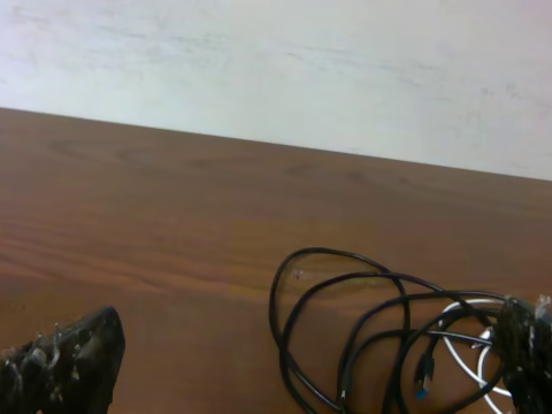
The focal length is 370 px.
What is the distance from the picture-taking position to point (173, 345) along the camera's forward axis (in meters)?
0.283

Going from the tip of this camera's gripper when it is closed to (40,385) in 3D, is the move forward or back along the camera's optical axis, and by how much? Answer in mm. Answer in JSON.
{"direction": "back", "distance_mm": 28}

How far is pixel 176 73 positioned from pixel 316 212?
1.010ft

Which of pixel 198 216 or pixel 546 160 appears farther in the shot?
pixel 546 160

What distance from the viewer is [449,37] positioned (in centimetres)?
51.0

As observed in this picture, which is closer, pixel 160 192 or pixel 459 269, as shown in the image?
pixel 459 269

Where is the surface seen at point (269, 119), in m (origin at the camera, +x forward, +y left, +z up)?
(0.593, 0.009, 0.139)

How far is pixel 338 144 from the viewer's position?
0.605 m

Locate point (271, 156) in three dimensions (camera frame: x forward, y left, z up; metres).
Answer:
(0.574, 0.005, 0.077)

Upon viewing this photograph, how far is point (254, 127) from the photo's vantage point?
602 millimetres

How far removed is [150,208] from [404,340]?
298 mm

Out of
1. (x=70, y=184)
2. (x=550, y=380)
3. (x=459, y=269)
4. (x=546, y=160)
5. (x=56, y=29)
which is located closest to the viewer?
(x=550, y=380)

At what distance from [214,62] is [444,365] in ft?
1.594

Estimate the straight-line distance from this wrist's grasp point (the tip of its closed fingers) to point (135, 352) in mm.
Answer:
222

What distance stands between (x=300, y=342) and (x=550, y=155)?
1.825ft

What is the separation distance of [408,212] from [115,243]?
13.63 inches

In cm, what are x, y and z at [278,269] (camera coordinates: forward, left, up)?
(35.2, -0.3, -5.9)

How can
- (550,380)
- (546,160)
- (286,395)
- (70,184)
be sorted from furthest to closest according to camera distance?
(546,160) > (70,184) > (286,395) > (550,380)

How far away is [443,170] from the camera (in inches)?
23.40

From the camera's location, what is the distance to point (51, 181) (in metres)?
0.457

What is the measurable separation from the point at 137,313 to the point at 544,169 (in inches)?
25.71

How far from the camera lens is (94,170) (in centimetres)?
48.8

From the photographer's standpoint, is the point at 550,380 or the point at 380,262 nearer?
the point at 550,380

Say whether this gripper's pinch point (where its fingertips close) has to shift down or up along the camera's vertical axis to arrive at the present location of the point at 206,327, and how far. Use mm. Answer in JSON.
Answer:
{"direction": "down", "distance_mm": 61}

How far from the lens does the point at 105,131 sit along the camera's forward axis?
0.588 m

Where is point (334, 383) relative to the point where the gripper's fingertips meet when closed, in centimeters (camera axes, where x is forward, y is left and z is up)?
(17.1, -3.6, -9.3)

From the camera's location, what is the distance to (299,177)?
1.727 ft
